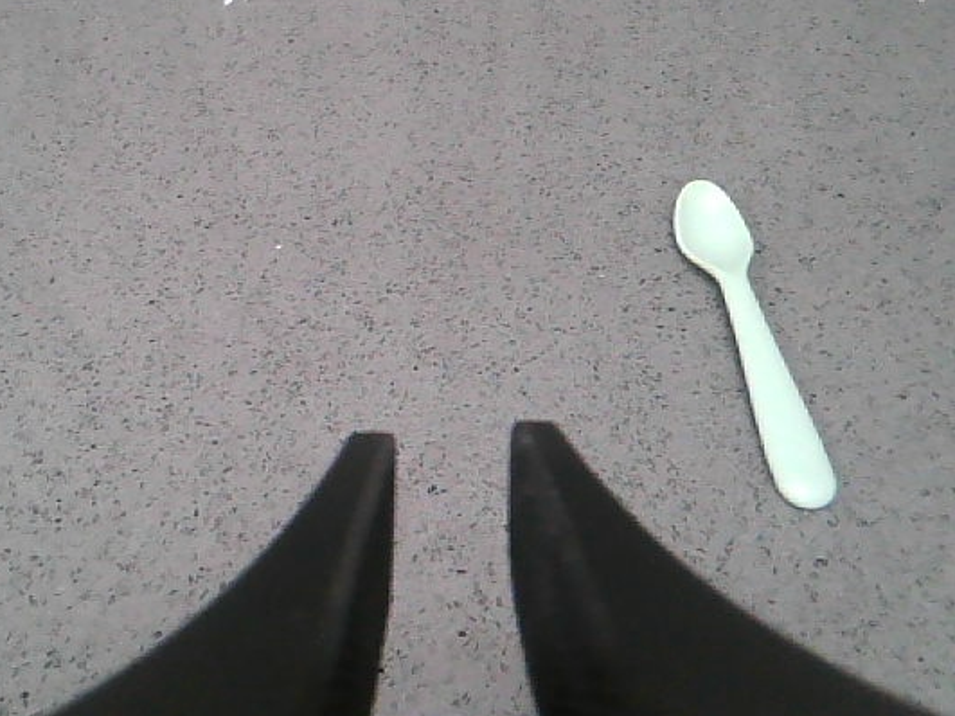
| the spoon lateral side vs the fingertips | right |
| fingers to the spoon forward along the tool axis | 10.7 inches |
